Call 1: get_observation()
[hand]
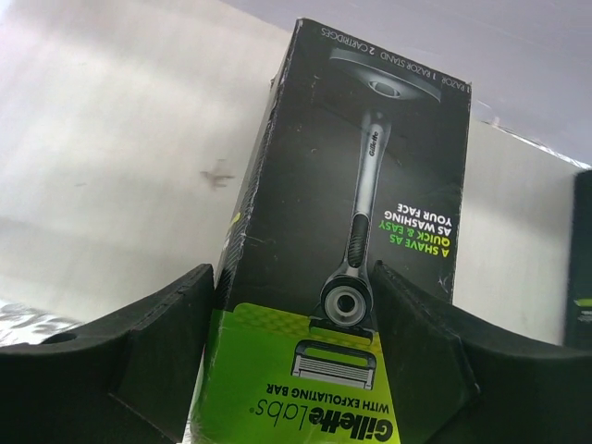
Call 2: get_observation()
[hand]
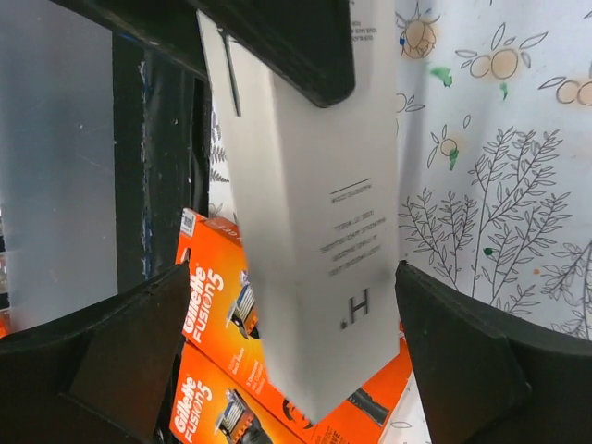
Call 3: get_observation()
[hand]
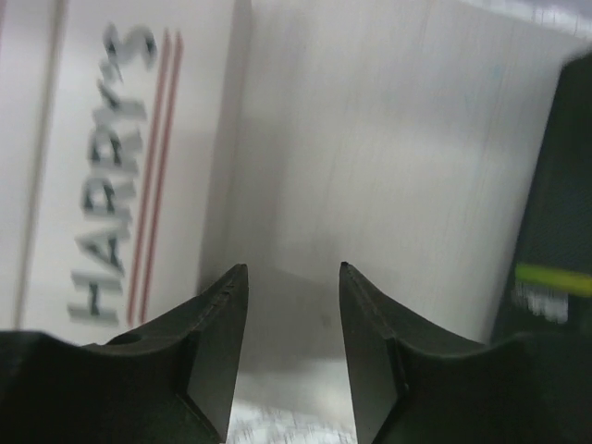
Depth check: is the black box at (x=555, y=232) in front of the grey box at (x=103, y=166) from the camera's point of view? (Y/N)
N
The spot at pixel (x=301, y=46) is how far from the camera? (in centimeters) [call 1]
16.0
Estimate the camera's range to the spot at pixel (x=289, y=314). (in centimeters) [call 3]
15.6
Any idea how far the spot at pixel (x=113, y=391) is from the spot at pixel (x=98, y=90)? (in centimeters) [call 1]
17.5
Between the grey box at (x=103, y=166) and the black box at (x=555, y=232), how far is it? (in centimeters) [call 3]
16.6
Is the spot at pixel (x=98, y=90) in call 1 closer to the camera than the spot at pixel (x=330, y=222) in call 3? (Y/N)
N
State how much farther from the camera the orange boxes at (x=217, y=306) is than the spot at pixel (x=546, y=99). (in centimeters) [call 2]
11.2
